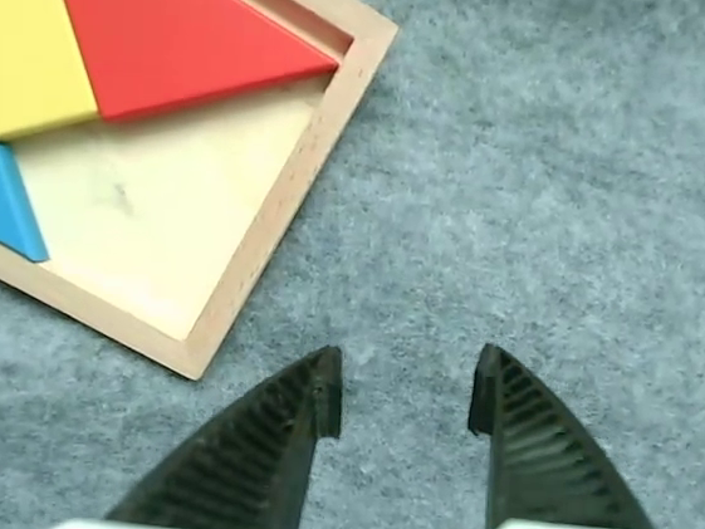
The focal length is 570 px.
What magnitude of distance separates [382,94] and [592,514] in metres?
0.136

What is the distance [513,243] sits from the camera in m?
0.181

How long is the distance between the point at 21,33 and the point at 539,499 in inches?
6.96

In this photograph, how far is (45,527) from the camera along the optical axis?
0.580 ft

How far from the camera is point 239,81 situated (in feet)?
0.546

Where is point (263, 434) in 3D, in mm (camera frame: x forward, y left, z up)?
(97, 15, -29)

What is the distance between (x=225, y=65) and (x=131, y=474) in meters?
0.126

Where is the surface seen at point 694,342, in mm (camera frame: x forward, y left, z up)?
(184, -113, -26)

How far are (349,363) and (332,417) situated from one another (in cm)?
6.5

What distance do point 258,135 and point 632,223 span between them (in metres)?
0.124

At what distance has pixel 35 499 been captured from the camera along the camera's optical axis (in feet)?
0.579

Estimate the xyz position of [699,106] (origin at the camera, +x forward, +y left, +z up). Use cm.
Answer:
(18.3, -11.5, 5.2)

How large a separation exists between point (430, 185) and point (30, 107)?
0.389 feet

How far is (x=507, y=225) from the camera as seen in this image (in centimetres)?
18.0

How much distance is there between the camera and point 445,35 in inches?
7.03

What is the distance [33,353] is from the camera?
0.174 meters

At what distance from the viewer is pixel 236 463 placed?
0.296 feet

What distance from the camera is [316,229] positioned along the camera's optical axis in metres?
0.178
